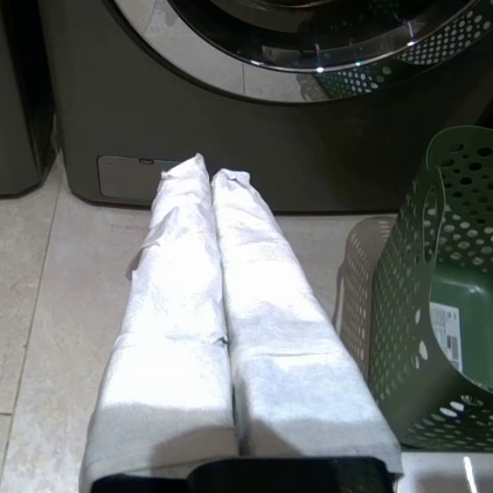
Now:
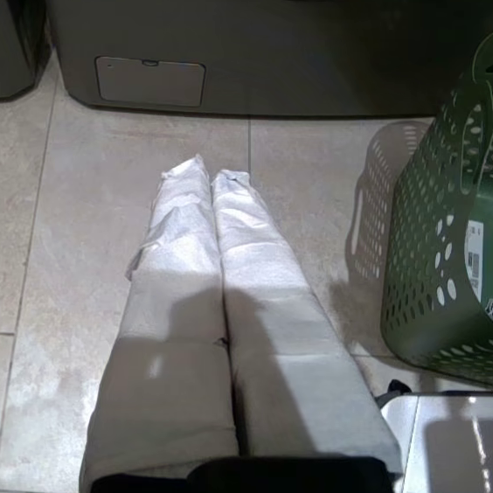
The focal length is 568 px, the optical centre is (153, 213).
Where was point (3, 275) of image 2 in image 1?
[4, 357]
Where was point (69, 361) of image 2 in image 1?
[64, 441]
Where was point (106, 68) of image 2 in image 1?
[106, 166]
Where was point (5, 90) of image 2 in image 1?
[13, 185]
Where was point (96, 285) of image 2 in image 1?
[93, 367]
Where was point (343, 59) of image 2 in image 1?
[317, 158]
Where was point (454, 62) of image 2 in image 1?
[417, 161]
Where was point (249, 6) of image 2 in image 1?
[233, 111]
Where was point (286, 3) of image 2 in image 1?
[264, 108]
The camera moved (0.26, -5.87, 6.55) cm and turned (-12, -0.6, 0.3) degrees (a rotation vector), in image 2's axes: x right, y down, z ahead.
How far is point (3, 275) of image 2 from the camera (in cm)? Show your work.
In image 1: (4, 357)
Lens distortion: small
Without the rotation = (4, 357) rotated by (12, 0.6, -0.3) degrees = (15, 236)
Disparity in y = 236 − 275 = -39 px
Pixels from centre = 236 − 213 = 23 px
Depth = (focal length × move down − pixels from centre × move ahead) ÷ disparity = (568 × (-5.87) − 23 × 6.55) ÷ (-39) = (-3334.16 − 150.65) ÷ (-39) = -3484.81 ÷ (-39) = 89.4 cm
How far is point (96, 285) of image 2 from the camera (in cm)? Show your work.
In image 1: (93, 367)
Lens distortion: small
Without the rotation = (93, 367) rotated by (12, 0.6, -0.3) degrees = (101, 245)
Disparity in y = 245 − 285 = -40 px
Pixels from centre = 245 − 213 = 32 px
Depth = (focal length × move down − pixels from centre × move ahead) ÷ disparity = (568 × (-5.87) − 32 × 6.55) ÷ (-40) = (-3334.16 − 209.6) ÷ (-40) = -3543.76 ÷ (-40) = 88.6 cm
